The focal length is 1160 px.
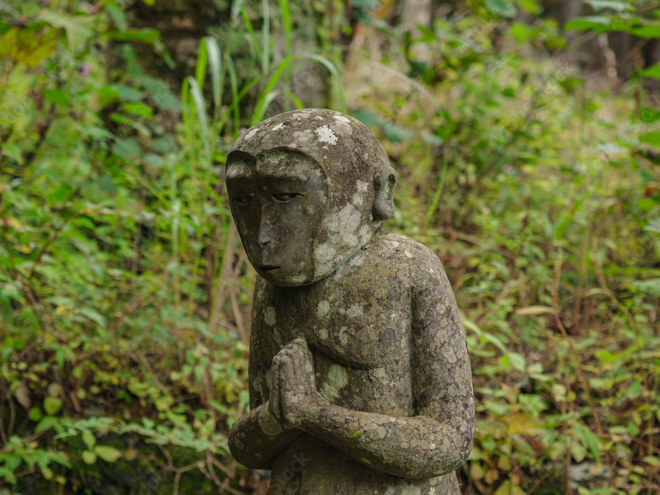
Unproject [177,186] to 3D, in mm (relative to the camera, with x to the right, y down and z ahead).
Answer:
(-1058, -421, 8021)

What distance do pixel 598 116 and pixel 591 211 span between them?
210 inches

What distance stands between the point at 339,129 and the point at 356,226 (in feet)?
0.95

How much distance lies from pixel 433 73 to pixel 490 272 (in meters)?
3.12

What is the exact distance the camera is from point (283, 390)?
10.6ft

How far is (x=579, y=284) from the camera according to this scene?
344 inches

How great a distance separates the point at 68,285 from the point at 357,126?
3.94 meters

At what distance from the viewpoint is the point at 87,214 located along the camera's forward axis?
606 cm

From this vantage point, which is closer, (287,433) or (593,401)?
(287,433)

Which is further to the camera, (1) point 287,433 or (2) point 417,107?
(2) point 417,107

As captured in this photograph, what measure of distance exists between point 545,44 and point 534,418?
9238 mm

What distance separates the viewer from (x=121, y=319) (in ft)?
22.1

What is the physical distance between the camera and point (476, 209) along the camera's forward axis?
9964 mm

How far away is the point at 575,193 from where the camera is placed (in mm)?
9489

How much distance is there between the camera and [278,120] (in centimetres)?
341

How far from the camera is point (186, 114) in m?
6.27

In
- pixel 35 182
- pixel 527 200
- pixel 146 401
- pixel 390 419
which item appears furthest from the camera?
pixel 527 200

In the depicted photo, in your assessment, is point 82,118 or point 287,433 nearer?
point 287,433

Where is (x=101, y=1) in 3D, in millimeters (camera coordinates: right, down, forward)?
(-1618, -1739, 8207)

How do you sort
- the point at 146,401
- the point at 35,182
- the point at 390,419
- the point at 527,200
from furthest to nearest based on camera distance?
the point at 527,200
the point at 35,182
the point at 146,401
the point at 390,419

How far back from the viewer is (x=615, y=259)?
9.88m

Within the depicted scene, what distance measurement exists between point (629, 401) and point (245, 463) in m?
3.76

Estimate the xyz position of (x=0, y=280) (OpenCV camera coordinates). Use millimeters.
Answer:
(-1727, 171, 6074)
